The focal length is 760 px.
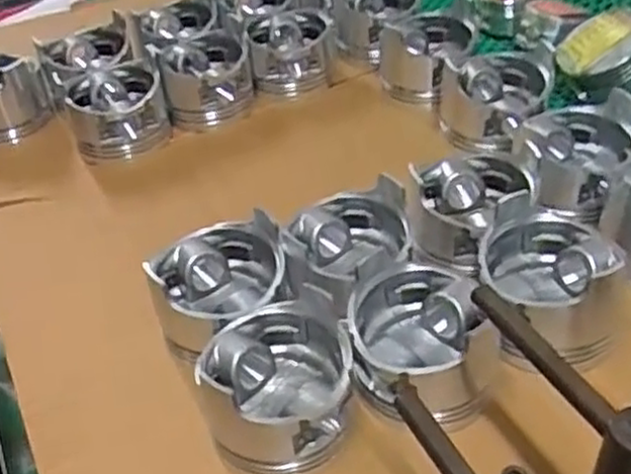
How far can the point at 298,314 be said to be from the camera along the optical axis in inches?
18.86

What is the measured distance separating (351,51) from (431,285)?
404 millimetres

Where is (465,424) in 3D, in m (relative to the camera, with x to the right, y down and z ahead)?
(0.090, 0.113, 0.462)

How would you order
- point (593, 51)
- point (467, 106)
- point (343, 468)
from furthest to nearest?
point (593, 51), point (467, 106), point (343, 468)

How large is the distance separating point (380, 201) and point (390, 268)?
68 millimetres

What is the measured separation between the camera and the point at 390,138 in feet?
2.39

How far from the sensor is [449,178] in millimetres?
585

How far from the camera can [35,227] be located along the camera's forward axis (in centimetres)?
67.5

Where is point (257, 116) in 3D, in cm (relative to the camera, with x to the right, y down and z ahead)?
(-5.8, -11.9, 75.8)

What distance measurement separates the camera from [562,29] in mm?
952

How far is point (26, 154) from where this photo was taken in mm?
731

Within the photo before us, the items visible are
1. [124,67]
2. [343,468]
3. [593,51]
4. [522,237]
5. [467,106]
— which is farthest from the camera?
[593,51]

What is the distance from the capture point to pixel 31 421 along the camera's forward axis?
514mm

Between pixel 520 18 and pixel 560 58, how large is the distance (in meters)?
0.14

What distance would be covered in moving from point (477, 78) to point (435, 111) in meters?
0.05

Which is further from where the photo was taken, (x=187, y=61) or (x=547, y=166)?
(x=187, y=61)

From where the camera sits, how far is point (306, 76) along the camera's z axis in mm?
780

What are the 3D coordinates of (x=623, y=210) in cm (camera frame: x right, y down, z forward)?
(21.1, -1.8, 53.2)

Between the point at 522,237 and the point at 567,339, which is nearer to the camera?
the point at 567,339

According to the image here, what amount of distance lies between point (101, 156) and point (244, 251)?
0.773ft

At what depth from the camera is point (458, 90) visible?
0.65 meters

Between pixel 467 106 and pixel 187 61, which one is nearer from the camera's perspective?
pixel 467 106

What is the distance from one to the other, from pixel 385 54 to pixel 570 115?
21.1 cm
